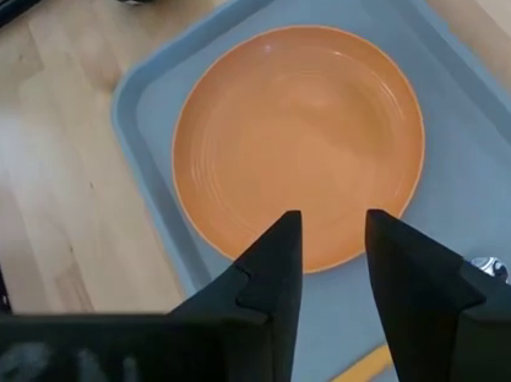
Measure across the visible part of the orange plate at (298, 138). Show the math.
Real size: about 24.6 cm
Opposite edges: (178, 123), (419, 169)
Size in pixels = sqrt((419 - 178)^2 + (169 - 123)^2) = 245 px
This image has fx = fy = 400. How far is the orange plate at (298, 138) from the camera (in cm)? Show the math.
Depth = focal length * real size / size in pixels = 400 * 24.6 / 245 = 40.2 cm
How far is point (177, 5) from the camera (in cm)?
50.3
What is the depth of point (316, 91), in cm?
41.8
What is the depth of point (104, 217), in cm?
44.9
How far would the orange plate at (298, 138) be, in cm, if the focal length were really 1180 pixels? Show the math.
Depth = focal length * real size / size in pixels = 1180 * 24.6 / 245 = 118.5 cm
